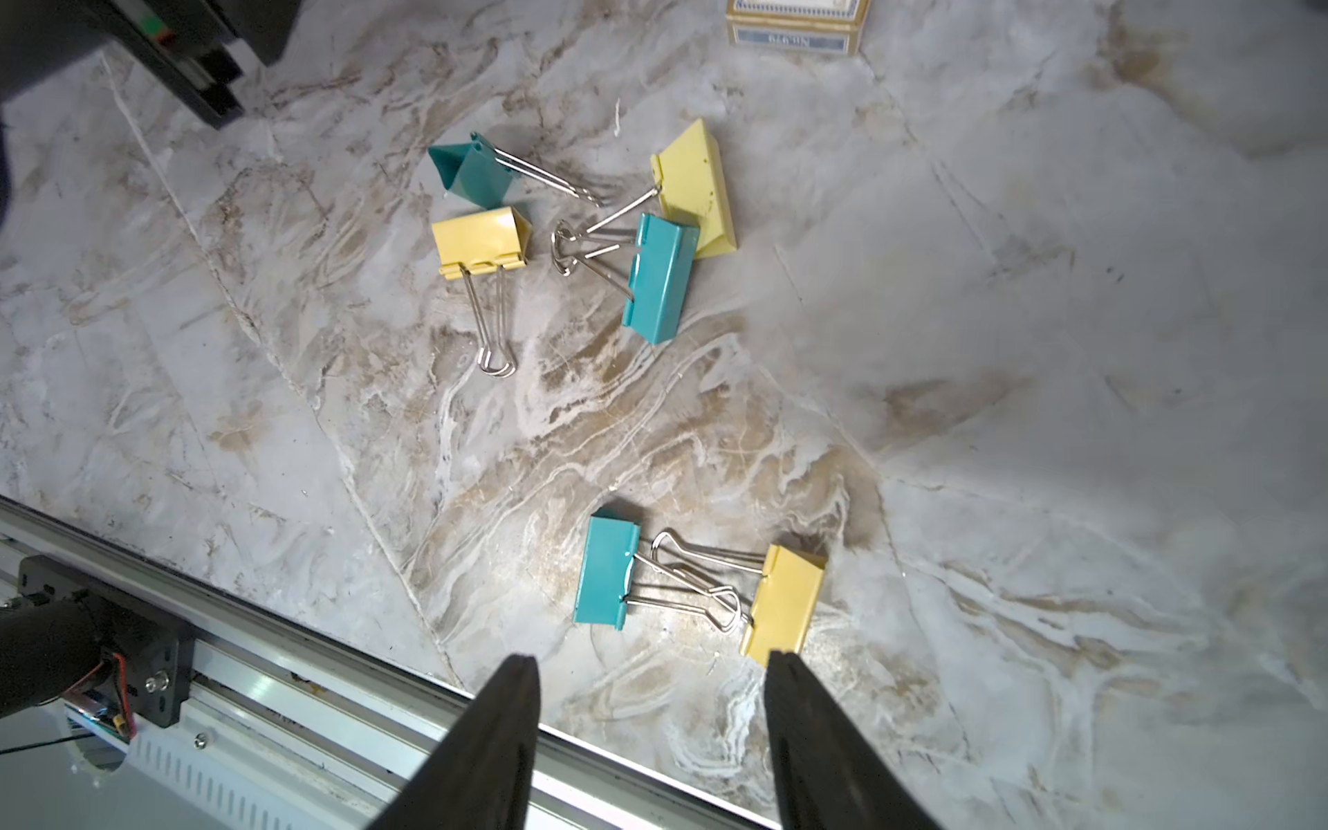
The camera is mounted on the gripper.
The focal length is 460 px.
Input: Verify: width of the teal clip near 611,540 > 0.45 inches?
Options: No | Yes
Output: Yes
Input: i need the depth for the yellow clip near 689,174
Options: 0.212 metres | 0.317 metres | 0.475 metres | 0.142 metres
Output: 0.212 metres
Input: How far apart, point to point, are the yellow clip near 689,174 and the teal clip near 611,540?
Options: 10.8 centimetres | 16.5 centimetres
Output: 16.5 centimetres
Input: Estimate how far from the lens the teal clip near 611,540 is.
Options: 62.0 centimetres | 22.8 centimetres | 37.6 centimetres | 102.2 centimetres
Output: 22.8 centimetres
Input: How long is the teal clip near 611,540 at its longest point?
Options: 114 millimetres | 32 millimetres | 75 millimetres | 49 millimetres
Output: 49 millimetres
